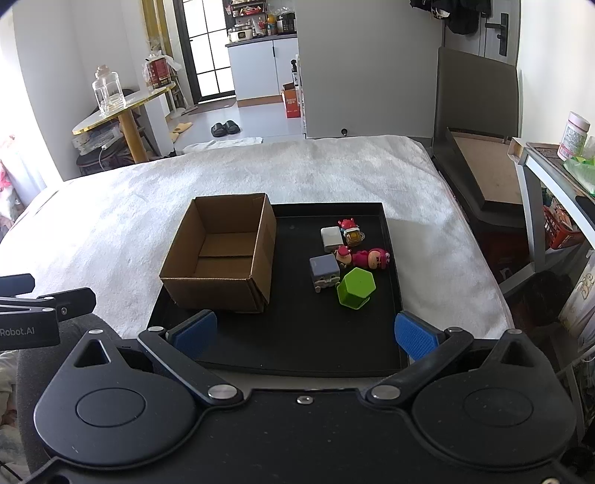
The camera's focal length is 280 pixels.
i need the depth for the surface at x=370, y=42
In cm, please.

about 130.9 cm

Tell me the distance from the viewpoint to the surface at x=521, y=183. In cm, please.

about 41.5 cm

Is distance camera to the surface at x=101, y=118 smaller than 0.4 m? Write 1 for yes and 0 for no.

0

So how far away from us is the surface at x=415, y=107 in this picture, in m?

about 1.600 m

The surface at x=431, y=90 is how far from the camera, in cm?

about 149.0 cm

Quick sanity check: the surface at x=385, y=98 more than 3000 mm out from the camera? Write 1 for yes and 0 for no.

0

